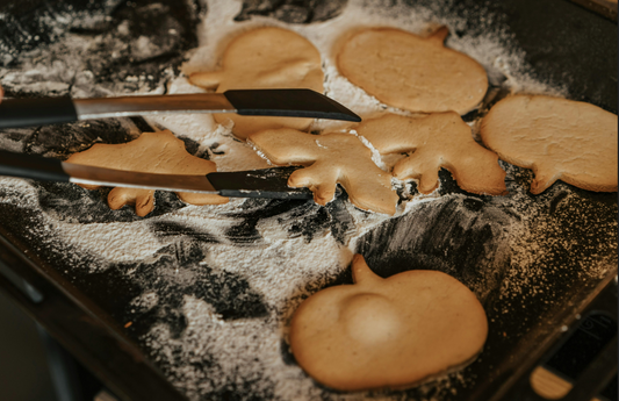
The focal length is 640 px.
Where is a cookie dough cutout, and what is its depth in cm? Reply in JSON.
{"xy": [387, 329], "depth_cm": 28.0}
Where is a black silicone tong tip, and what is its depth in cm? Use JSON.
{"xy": [288, 104], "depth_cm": 31.7}
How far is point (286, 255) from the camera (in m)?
0.310
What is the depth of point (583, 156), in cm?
35.6
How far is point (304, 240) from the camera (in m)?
0.317
